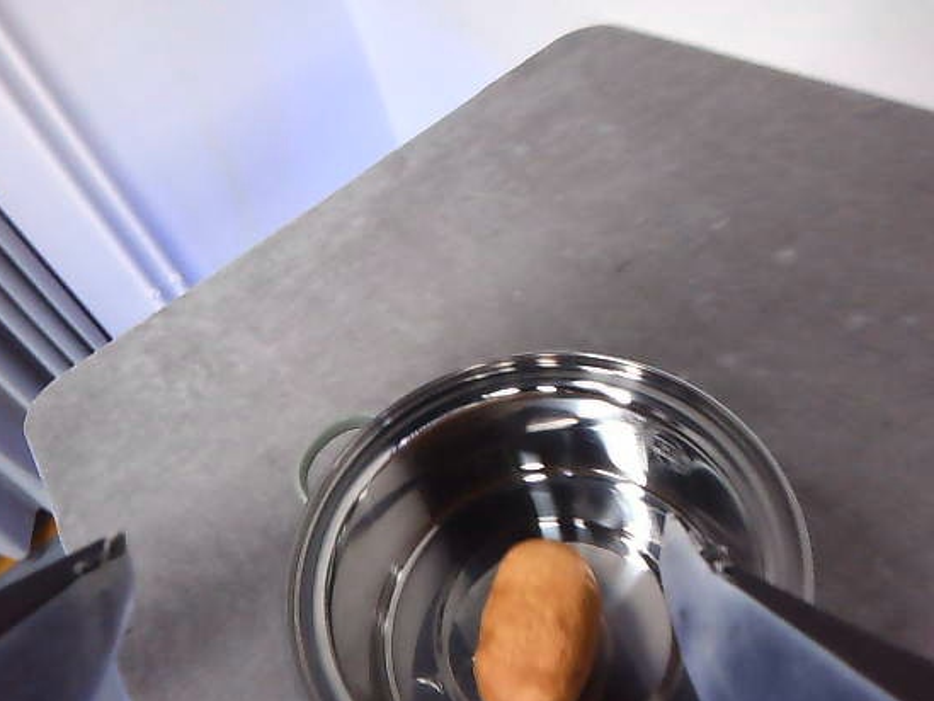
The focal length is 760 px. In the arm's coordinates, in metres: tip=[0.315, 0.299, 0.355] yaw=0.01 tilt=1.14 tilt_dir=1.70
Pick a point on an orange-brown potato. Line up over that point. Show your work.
Orange-brown potato: at (538, 633)
Where the gripper would land: below the picture
Error right in the picture ≈ 0.008 m
Error up in the picture ≈ 0.097 m
Picture right, in the arm's axes = (cos(yaw), sin(yaw)) = (cos(0.01), sin(0.01)) = (1.000, 0.010)
Picture up, in the arm's axes = (-sin(yaw), cos(yaw)) = (-0.010, 1.000)
Move = error right * picture right + error up * picture up = 0.008 * (1.000, 0.010) + 0.097 * (-0.010, 1.000) = (0.007, 0.097) m
Goal = tip + move = (0.315, 0.299) + (0.007, 0.097) = (0.322, 0.396) m
Distance to move = sqrt(0.007^2 + 0.097^2) = 0.097 m
Lined up to begin with (within 0.02 m)? 0.097 >= 0.02, so no
